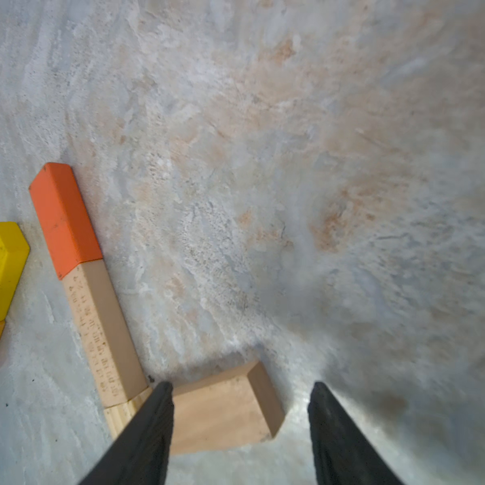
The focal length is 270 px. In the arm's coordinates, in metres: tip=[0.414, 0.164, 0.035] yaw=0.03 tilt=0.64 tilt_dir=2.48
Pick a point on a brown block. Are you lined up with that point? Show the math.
Brown block: pixel (221, 411)
Going straight down, the gripper lands at: (265, 375)
Gap right in the image ≈ -0.018 m
Gap up in the image ≈ -0.017 m
Image right, in the arm's axes = (cos(yaw), sin(yaw)) = (cos(0.03), sin(0.03)) = (1.000, 0.030)
Image up, in the arm's axes = (-sin(yaw), cos(yaw)) = (-0.030, 1.000)
Move = gap right × image right + gap up × image up = -0.018 × (1.000, 0.030) + (-0.017) × (-0.030, 1.000) = (-0.017, -0.018) m
Target = tip + move = (0.414, 0.164) + (-0.017, -0.018) = (0.397, 0.146) m
Distance to move = √((-0.017)² + (-0.018)²) = 0.025 m
Lined up (within 0.02 m)? 0.025 ≥ 0.02, so no
